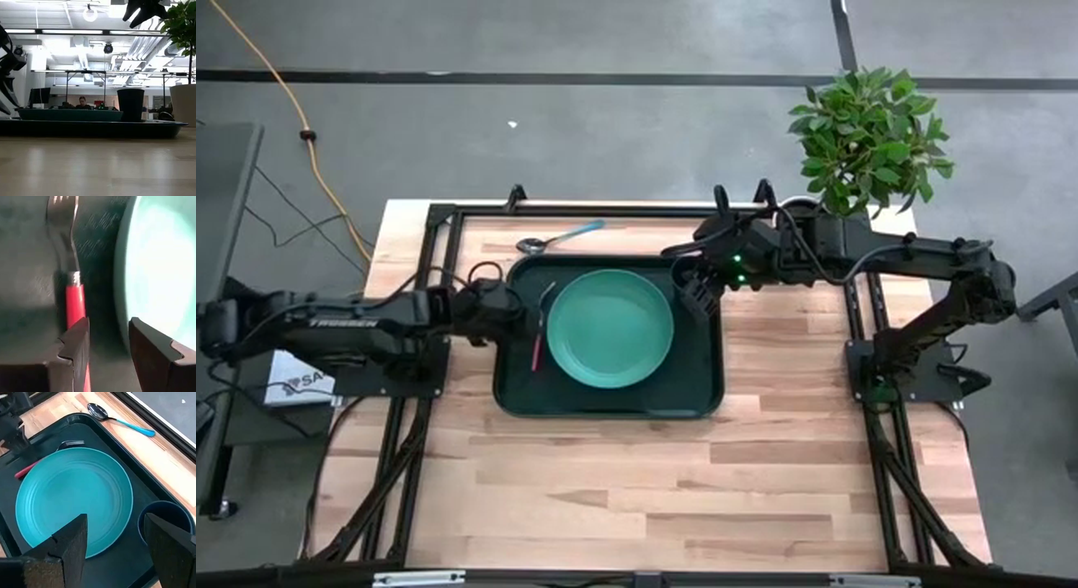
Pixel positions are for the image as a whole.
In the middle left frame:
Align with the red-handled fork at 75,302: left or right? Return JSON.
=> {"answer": "left"}
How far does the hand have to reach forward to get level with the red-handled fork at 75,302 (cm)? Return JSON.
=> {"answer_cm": 2.1}
